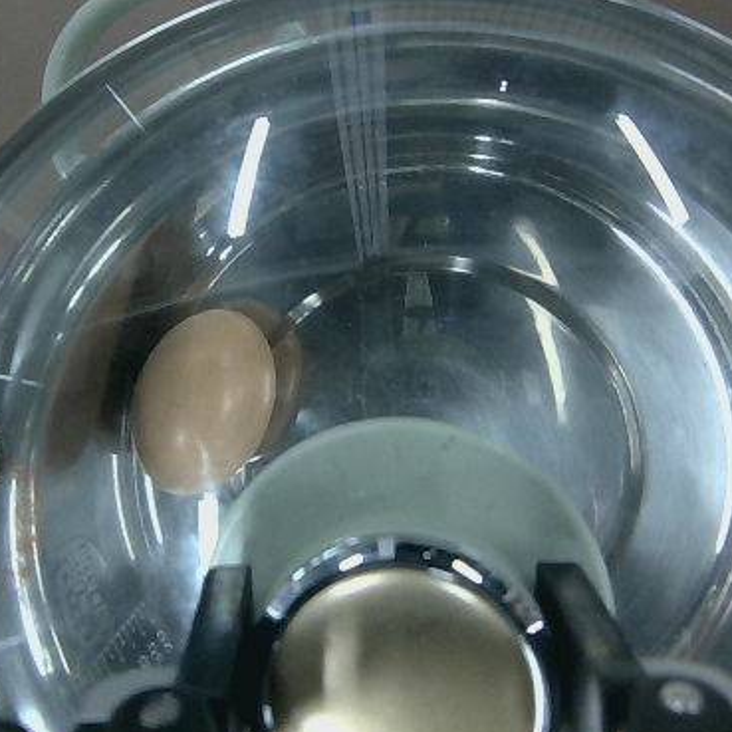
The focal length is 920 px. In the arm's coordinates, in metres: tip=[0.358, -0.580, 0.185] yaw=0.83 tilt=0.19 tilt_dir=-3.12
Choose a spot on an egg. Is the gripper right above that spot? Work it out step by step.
Egg: at (203, 407)
Where the gripper would land: (391, 615)
Gap right in the image ≈ -0.062 m
Gap up in the image ≈ 0.025 m
Image right, in the arm's axes = (cos(yaw), sin(yaw)) = (cos(0.83), sin(0.83)) = (0.675, 0.738)
Image up, in the arm's axes = (-sin(yaw), cos(yaw)) = (-0.738, 0.675)
Move = gap right × image right + gap up × image up = -0.062 × (0.675, 0.738) + 0.025 × (-0.738, 0.675) = (-0.060, -0.029) m
Goal = tip + move = (0.358, -0.580) + (-0.060, -0.029) = (0.298, -0.609) m
Length of the move = √((-0.060)² + (-0.029)²) = 0.067 m
Lined up (within 0.02 m)? 0.067 ≥ 0.02, so no
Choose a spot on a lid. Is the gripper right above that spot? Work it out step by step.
Lid: at (514, 209)
Where the gripper would land: (391, 615)
Gap right in the image ≈ 0.029 m
Gap up in the image ≈ 0.079 m
Image right, in the arm's axes = (cos(yaw), sin(yaw)) = (cos(0.83), sin(0.83)) = (0.675, 0.738)
Image up, in the arm's axes = (-sin(yaw), cos(yaw)) = (-0.738, 0.675)
Move = gap right × image right + gap up × image up = 0.029 × (0.675, 0.738) + 0.079 × (-0.738, 0.675) = (-0.039, 0.075) m
Goal = tip + move = (0.358, -0.580) + (-0.039, 0.075) = (0.319, -0.505) m
Length of the move = √((-0.039)² + 0.075²) = 0.085 m
Lined up (within 0.02 m)? 0.085 ≥ 0.02, so no
